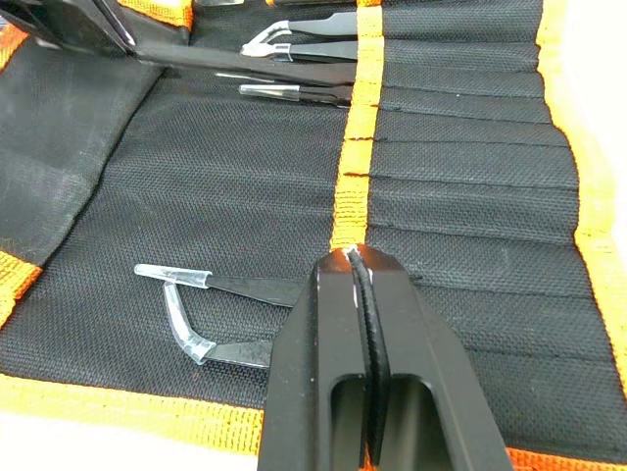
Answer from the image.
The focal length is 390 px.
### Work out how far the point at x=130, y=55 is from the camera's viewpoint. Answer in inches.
Around 6.0 in.

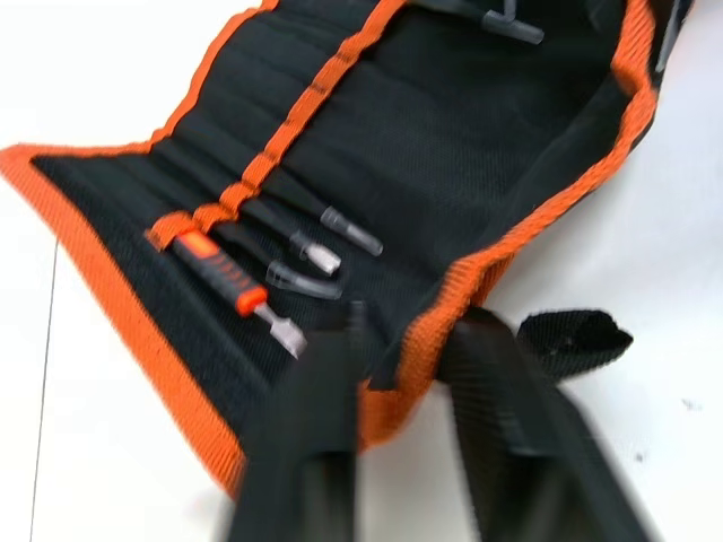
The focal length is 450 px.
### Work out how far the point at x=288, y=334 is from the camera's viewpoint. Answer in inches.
Around 5.0 in.

